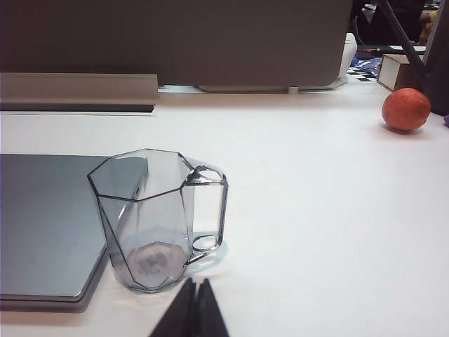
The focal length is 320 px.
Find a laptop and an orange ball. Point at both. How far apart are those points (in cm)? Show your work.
Laptop: pixel (53, 258), depth ≈ 28.3 cm
Orange ball: pixel (405, 109), depth ≈ 56.8 cm
Offset in the image plane ≈ 50.3 cm
Depth offset = 56.8 - 28.3 = 28.5 cm
Straight-line distance = √(offset in the image plane² + depth offset²) = √(50.3² + 28.5²) = 57.8 cm
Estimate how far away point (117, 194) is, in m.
0.280
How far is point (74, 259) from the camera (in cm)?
28.2
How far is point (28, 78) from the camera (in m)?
0.702
